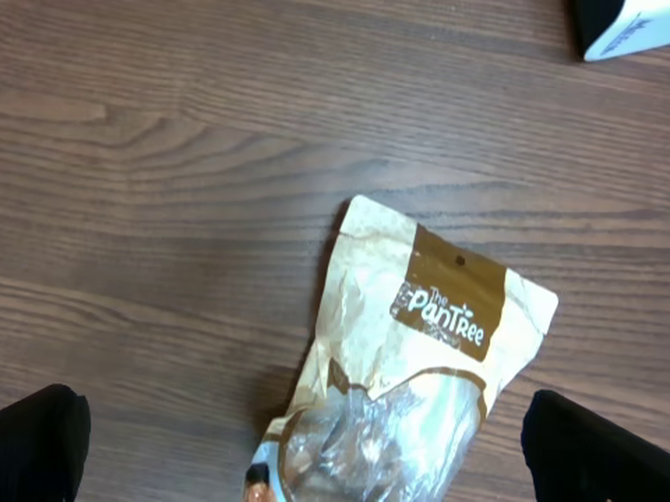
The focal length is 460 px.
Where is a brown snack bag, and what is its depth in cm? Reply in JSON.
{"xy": [433, 318], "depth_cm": 26.0}
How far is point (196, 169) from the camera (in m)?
0.297
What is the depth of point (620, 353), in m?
0.298
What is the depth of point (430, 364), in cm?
26.3
